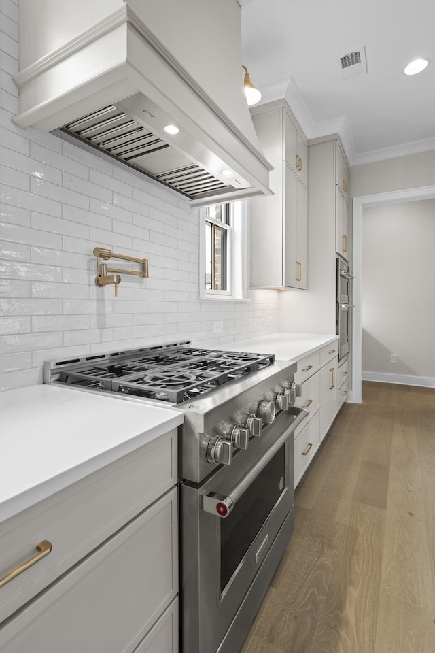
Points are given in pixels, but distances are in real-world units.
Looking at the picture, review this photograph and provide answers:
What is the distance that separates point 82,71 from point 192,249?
1150 millimetres

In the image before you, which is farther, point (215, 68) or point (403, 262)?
point (403, 262)

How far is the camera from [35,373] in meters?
1.18

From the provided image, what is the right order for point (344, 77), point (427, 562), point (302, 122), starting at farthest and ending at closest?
point (302, 122)
point (344, 77)
point (427, 562)

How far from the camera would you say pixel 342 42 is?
7.44ft

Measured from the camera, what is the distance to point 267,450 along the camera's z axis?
4.28 feet

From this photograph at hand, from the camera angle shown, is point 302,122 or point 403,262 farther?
point 403,262

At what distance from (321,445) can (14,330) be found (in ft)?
8.55

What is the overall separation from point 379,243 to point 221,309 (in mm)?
4118

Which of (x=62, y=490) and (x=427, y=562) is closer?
(x=62, y=490)

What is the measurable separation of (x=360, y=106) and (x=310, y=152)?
23.2 inches

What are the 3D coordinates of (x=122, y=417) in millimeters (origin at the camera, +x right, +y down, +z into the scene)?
(-234, 226, 824)

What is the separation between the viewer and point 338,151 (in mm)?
3361

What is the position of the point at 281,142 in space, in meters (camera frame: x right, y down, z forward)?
(0.52, -1.51, 2.73)

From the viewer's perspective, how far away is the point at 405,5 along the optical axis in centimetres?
198

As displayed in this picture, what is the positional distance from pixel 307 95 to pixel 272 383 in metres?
2.74

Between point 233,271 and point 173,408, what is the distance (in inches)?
77.2

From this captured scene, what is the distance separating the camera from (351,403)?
420 cm

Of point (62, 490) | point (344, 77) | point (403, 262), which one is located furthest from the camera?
point (403, 262)

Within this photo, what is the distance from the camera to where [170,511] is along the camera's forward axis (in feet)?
2.86

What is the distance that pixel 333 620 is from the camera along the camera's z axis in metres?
1.31

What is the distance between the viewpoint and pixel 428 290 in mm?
5016

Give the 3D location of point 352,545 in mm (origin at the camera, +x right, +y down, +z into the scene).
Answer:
(697, 1130, 1726)
